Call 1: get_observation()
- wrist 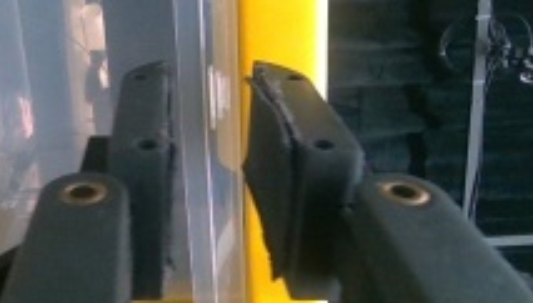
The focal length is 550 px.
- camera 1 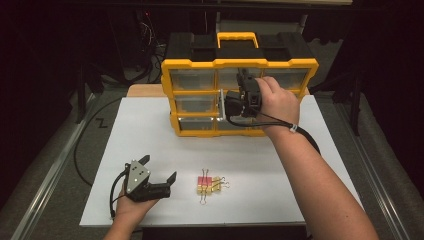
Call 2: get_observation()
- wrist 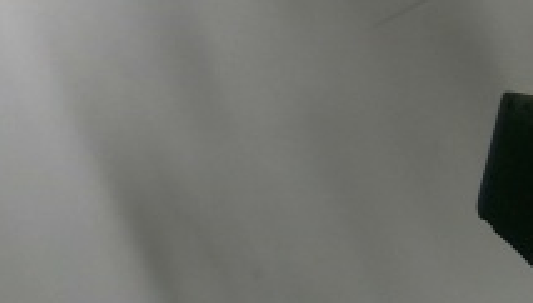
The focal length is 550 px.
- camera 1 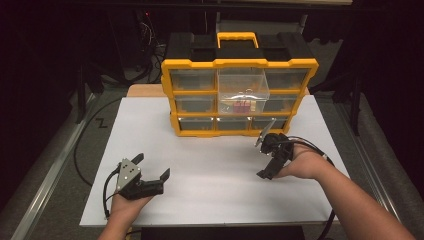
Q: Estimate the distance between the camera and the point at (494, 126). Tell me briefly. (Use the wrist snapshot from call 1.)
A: 2.18 m from the camera.
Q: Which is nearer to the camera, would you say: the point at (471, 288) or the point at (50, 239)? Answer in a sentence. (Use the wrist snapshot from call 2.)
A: The point at (50, 239) sits closer.
